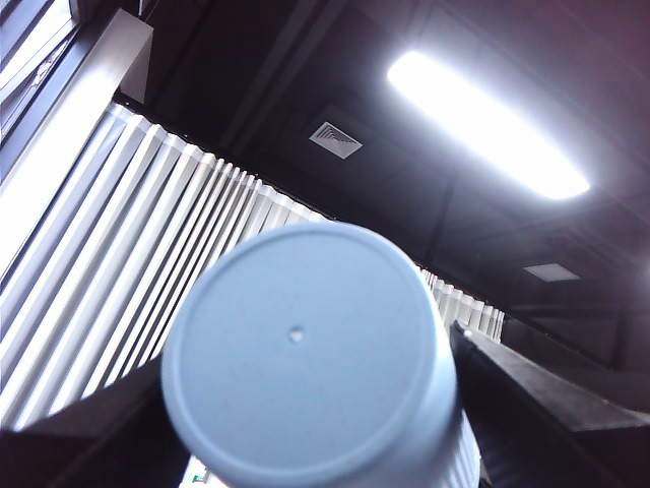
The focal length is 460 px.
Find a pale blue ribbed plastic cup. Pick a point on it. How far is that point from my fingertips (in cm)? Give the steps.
Where the fingertips would meet: at (332, 337), depth ≈ 13.3 cm
Pale blue ribbed plastic cup: at (306, 350), depth ≈ 8.9 cm
Ahead = object depth - fingertip depth = 8.9 - 13.3 = -4.4 cm
Right of the fingertips ≈ -0.5 cm
Down from the fingertips ≈ -0.7 cm
Distance = √(ahead² + right² + down²) = √((-4.4)² + (-0.5)² + (-0.7)²) = 4.5 cm
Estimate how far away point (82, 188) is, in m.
2.598
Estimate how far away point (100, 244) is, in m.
2.580
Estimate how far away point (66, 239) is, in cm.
250.1
